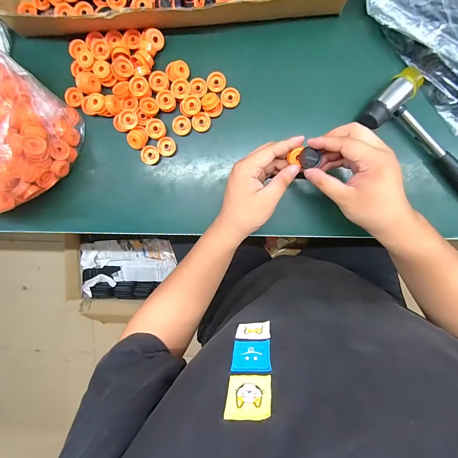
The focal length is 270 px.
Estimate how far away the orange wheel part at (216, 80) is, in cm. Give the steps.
Endpoints: (216, 71), (216, 93)
Actual span ≈ 3.0 cm
Apparent span = 93 - 71 = 22 px
Depth = focal length * actual span / apparent span = 270 * 3.0 / 22 = 36.8 cm
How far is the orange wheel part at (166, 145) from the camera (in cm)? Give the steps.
Endpoints: (166, 136), (166, 157)
Actual span ≈ 3.0 cm
Apparent span = 157 - 136 = 21 px
Depth = focal length * actual span / apparent span = 270 * 3.0 / 21 = 38.6 cm
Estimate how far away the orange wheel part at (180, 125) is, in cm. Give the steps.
Endpoints: (181, 115), (181, 136)
Actual span ≈ 3.0 cm
Apparent span = 136 - 115 = 21 px
Depth = focal length * actual span / apparent span = 270 * 3.0 / 21 = 38.6 cm
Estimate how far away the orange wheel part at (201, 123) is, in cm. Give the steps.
Endpoints: (201, 112), (201, 132)
Actual span ≈ 2.9 cm
Apparent span = 132 - 112 = 20 px
Depth = focal length * actual span / apparent span = 270 * 2.9 / 20 = 39.1 cm
